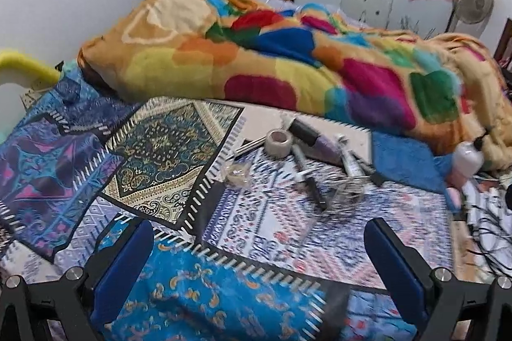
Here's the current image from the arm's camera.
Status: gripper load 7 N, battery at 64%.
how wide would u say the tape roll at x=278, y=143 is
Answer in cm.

3.5cm

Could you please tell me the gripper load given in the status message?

7 N

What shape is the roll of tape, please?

Round, like a ring

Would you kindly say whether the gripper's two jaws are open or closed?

Open

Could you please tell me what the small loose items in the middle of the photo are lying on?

A patchwork-style patterned bedspread

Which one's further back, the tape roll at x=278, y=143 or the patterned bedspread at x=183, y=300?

The tape roll

